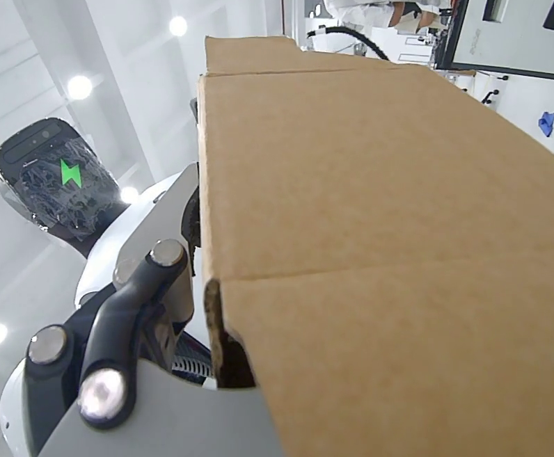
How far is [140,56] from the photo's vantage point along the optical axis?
4.227 m

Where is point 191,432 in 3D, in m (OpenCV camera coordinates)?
(-0.014, 0.032, 0.057)

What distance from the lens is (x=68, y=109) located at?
388.2cm

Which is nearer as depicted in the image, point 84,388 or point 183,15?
point 84,388

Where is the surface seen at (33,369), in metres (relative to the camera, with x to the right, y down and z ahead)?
(-0.052, 0.030, 0.069)

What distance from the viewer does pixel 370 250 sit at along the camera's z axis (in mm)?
68

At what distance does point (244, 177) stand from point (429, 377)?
0.163 ft

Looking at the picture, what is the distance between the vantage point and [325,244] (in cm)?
6.8

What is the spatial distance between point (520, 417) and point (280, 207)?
0.165ft

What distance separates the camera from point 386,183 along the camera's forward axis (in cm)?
7.9

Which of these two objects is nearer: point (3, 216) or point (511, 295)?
point (511, 295)

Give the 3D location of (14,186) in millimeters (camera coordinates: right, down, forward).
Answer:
(-420, -62, 483)

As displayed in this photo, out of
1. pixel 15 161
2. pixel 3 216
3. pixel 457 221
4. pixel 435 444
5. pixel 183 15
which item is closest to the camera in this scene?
pixel 435 444

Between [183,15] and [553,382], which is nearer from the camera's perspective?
[553,382]

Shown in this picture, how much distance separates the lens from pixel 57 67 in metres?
3.697

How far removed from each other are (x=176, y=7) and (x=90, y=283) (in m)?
5.511

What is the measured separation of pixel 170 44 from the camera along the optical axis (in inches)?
181.49

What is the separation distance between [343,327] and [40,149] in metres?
0.622

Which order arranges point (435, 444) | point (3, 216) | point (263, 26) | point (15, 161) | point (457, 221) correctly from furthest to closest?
point (263, 26) > point (3, 216) > point (15, 161) > point (457, 221) > point (435, 444)

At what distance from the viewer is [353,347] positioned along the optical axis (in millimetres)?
57

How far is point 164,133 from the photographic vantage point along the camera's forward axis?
4943 mm

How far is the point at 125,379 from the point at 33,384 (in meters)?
0.022
